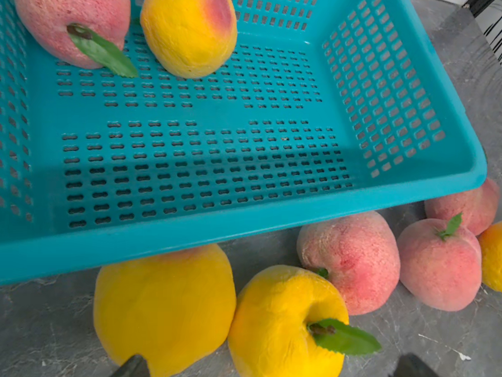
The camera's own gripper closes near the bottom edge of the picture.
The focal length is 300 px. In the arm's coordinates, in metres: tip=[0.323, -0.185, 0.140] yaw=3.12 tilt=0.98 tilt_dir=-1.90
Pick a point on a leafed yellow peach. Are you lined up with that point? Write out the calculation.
Leafed yellow peach: pixel (286, 329)
Spot straight below the gripper: (206, 360)
Gap right in the picture ≈ 0.041 m
Gap up in the picture ≈ 0.015 m
Picture right, in the arm's axes = (cos(yaw), sin(yaw)) = (cos(3.12), sin(3.12)) = (-1.000, 0.022)
Picture up, in the arm's axes = (-sin(yaw), cos(yaw)) = (-0.022, -1.000)
Move = gap right × picture right + gap up × picture up = 0.041 × (-1.000, 0.022) + 0.015 × (-0.022, -1.000) = (-0.041, -0.014) m
Target = tip + move = (0.323, -0.185) + (-0.041, -0.014) = (0.282, -0.199) m
Length of the move = √((-0.041)² + (-0.014)²) = 0.043 m
Lined up (within 0.02 m)? 0.043 ≥ 0.02, so no
